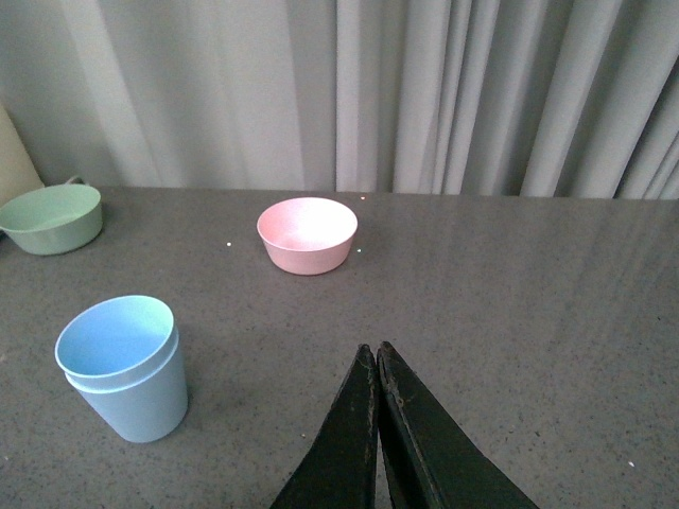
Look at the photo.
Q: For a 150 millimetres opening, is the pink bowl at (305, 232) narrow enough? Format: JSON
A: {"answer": true}
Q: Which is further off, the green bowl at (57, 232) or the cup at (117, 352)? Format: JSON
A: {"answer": "green bowl"}
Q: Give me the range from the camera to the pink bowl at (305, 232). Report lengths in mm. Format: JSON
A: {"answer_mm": 571}
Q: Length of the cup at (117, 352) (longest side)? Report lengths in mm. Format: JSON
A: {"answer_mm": 111}
